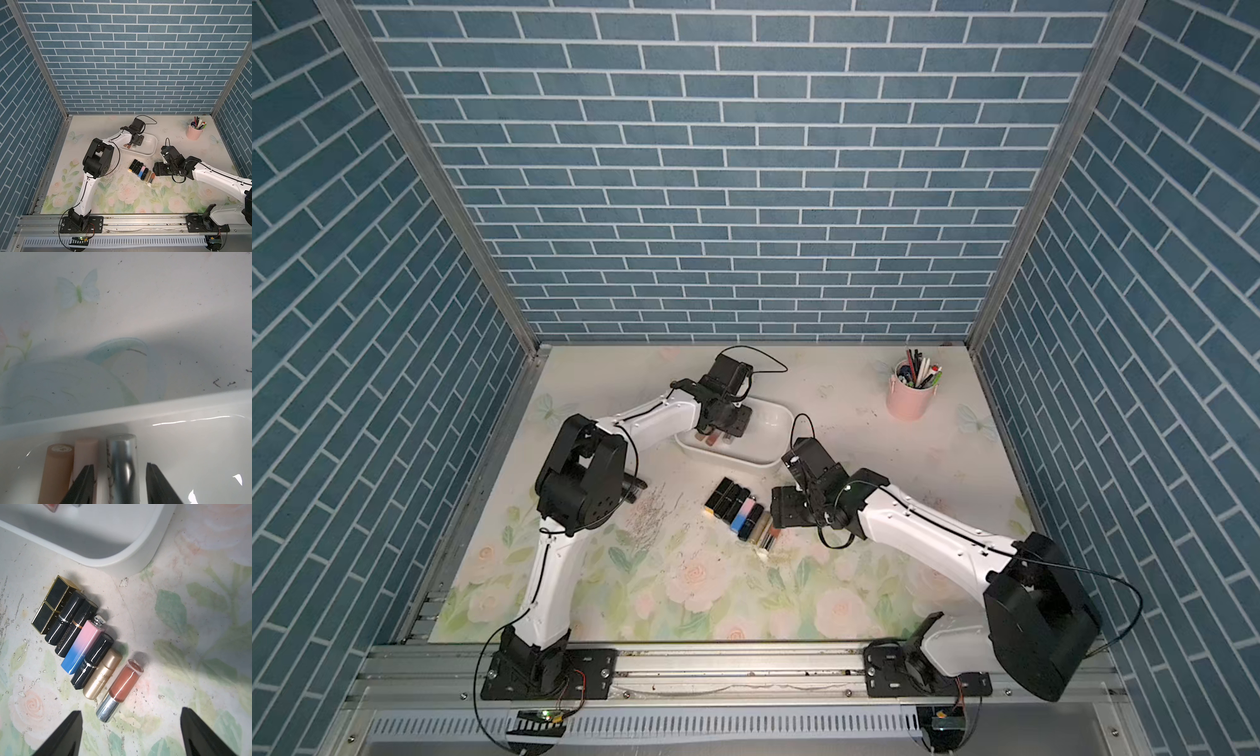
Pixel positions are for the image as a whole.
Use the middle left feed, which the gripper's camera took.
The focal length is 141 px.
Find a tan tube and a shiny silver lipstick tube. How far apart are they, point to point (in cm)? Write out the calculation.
Tan tube: at (55, 470), depth: about 10.4 cm
Shiny silver lipstick tube: at (121, 461), depth: about 9.0 cm
Gap across the image: about 5.1 cm
Depth gap = 10.4 - 9.0 = 1.4 cm
Straight-line distance = sqrt(gap across the image^2 + depth gap^2) = sqrt(5.1^2 + 1.4^2) = 5.3 cm
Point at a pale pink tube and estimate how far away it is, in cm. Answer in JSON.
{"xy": [84, 453], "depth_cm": 10.5}
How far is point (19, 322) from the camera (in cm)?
13.7
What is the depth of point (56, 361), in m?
0.131
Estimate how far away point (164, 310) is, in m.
0.128
